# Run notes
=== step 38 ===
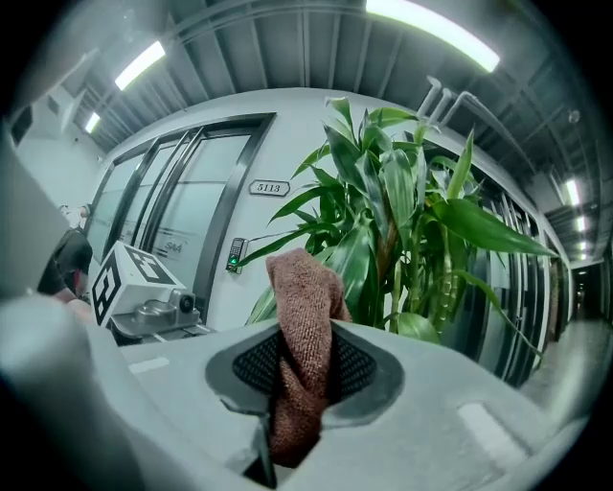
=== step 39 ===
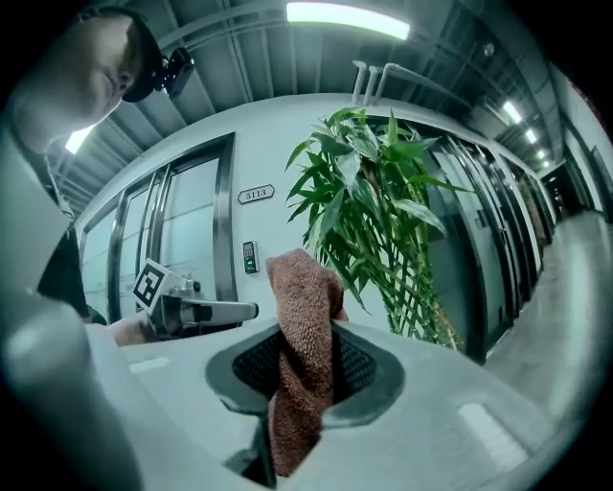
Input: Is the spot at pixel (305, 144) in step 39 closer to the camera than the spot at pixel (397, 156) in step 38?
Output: nope
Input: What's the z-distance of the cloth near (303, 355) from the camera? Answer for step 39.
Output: 2.3 inches
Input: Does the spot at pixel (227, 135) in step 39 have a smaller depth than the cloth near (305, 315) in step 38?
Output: nope
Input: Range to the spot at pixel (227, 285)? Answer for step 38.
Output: 27.8 inches
